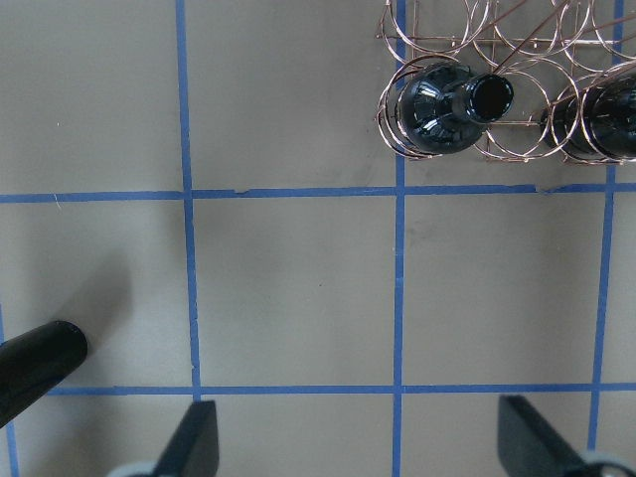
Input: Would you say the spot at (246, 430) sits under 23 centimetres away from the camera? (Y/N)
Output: N
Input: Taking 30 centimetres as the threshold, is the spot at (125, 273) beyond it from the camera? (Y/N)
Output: Y
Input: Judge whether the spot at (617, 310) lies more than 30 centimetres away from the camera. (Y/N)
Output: Y
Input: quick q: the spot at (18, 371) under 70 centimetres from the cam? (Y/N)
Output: Y
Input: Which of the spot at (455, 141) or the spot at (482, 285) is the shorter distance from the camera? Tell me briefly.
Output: The spot at (455, 141).
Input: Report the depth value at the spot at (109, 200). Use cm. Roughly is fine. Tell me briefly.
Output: Depth: 54 centimetres.
